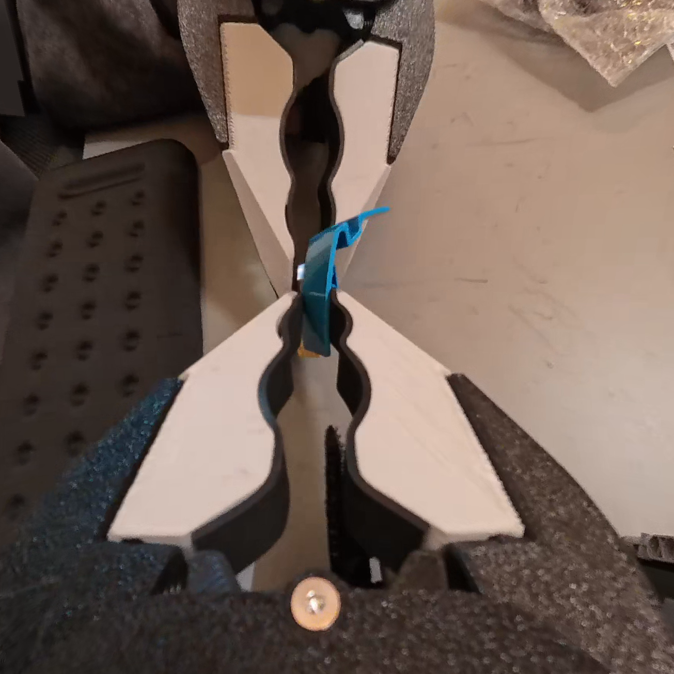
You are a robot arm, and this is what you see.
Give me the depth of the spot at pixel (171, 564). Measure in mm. about 59 mm
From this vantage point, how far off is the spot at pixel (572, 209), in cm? about 20.6 cm
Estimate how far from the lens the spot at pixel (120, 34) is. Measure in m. about 0.221 m
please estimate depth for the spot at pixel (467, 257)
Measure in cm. about 20.4 cm
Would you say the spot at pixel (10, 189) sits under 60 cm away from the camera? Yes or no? yes
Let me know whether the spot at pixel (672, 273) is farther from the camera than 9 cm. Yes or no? yes
